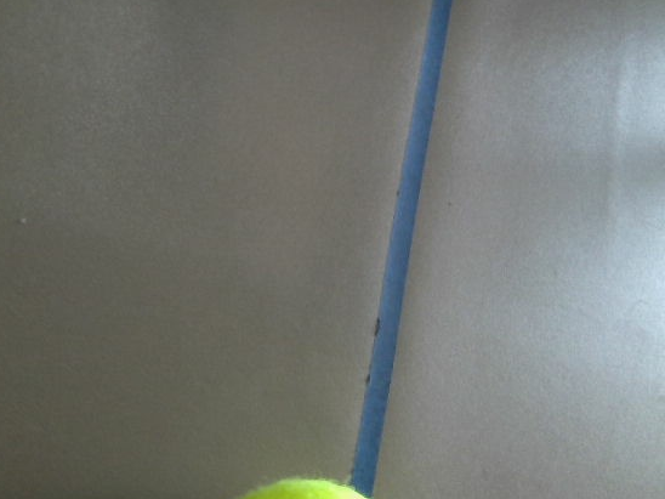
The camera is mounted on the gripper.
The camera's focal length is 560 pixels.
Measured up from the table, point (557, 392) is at 0.0 cm.
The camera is 18.9 cm above the table.
